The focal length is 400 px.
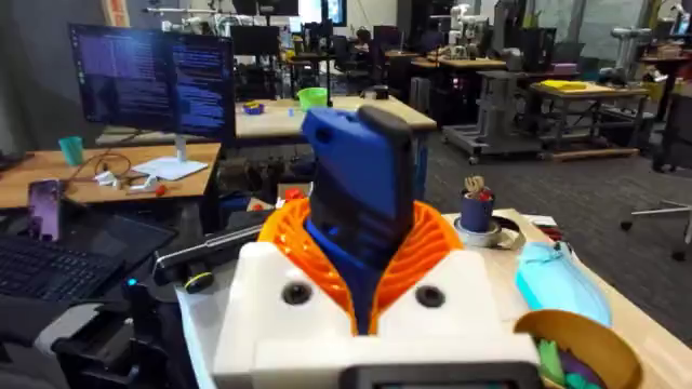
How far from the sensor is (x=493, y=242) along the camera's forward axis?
2.854 feet

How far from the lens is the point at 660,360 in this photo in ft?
1.913

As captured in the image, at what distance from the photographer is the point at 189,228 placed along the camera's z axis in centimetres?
117.3
